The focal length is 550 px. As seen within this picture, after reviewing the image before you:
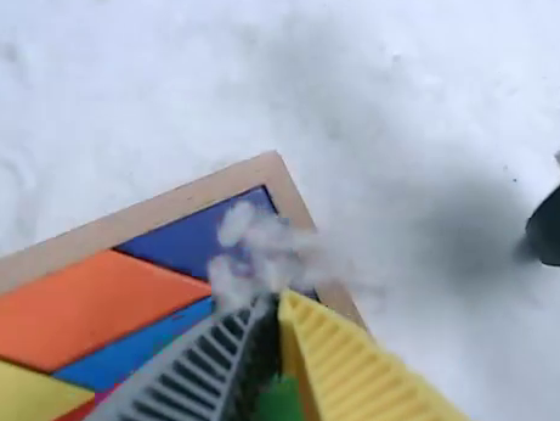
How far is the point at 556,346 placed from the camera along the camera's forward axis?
183 millimetres

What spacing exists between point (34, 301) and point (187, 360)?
7.4cm

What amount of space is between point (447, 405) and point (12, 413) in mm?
113

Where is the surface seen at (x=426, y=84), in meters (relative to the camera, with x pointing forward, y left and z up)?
(0.211, -0.057, 0.049)

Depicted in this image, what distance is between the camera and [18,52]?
189 mm

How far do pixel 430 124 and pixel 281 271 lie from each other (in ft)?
0.280

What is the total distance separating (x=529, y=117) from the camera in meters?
0.213

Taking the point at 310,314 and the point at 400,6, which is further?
the point at 400,6

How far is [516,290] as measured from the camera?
7.39 inches

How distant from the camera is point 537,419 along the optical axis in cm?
17.4

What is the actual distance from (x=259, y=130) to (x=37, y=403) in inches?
4.18

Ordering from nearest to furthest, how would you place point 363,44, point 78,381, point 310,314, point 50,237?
1. point 310,314
2. point 78,381
3. point 50,237
4. point 363,44

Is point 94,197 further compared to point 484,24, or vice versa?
point 484,24

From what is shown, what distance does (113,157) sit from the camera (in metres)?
0.182

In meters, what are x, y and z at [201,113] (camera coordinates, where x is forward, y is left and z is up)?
(0.192, 0.027, 0.034)

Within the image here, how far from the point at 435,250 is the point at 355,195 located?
0.034 meters

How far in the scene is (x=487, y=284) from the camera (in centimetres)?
18.7

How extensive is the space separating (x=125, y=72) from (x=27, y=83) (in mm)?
31

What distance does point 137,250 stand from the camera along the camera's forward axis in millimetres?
164

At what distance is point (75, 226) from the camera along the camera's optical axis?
0.567 feet

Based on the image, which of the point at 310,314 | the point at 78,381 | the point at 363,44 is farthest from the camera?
the point at 363,44

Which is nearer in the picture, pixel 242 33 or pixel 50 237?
pixel 50 237

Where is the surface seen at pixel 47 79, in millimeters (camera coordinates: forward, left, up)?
(187, 77, 44)
